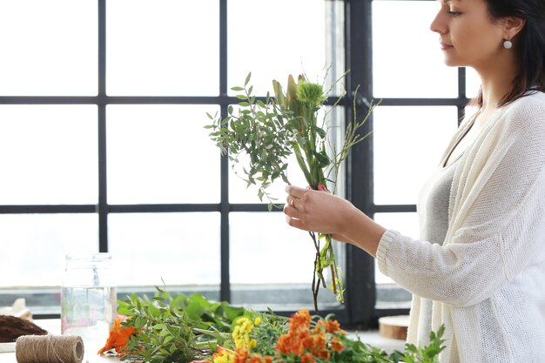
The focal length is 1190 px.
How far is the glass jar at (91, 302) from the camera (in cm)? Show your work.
Endpoints: (94, 253), (94, 352)
Actual size ≈ 17.1 cm
Size in the image = 352 - 253 = 99 px
Depth = focal length × actual size / size in the image = 1190 × 17.1 / 99 = 205.5 cm
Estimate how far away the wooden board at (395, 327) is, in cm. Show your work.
Endpoints: (378, 325), (408, 325)
Actual size ≈ 6.5 cm
Size in the image = 408 - 378 = 30 px
Depth = focal length × actual size / size in the image = 1190 × 6.5 / 30 = 257.8 cm
